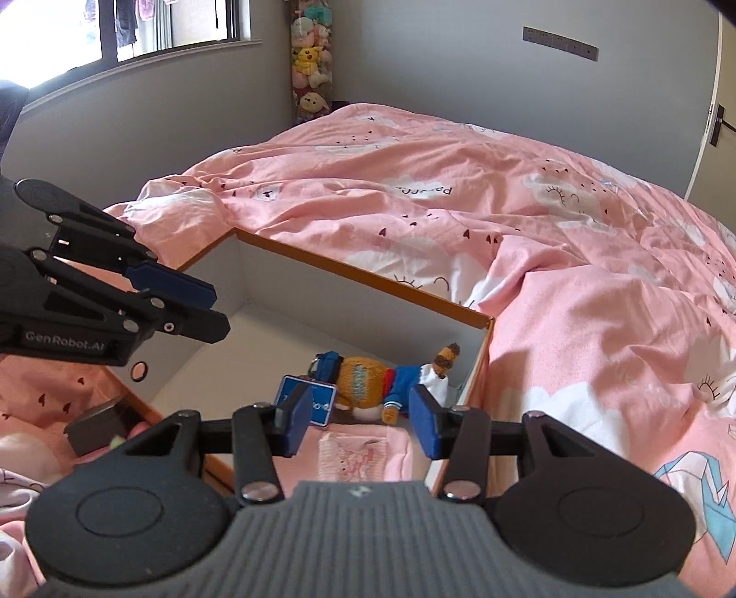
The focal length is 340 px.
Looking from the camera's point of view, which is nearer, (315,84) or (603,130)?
(603,130)

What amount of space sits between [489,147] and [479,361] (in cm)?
67.6

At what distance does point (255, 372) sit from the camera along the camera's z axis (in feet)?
1.22

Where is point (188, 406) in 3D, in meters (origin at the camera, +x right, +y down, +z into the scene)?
(-0.189, 0.105, 0.331)

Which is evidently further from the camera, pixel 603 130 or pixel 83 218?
pixel 603 130

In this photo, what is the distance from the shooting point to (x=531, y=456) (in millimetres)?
66

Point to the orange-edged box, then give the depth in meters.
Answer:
(368, 276), 0.324 meters

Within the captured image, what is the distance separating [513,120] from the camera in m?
1.64

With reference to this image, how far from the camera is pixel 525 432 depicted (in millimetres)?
80

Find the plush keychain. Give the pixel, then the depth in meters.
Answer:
(382, 382), 0.312 meters

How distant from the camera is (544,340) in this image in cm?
27.7

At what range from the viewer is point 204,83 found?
54.64 inches

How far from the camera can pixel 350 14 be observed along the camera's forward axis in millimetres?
1600

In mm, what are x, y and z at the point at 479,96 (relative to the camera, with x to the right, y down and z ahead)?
(681, -1246, 1653)

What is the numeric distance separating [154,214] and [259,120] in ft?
5.77

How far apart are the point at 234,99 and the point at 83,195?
101.9cm

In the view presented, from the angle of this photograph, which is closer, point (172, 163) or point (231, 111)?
point (172, 163)

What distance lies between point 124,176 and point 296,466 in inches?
63.14

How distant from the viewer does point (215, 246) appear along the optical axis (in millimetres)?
353
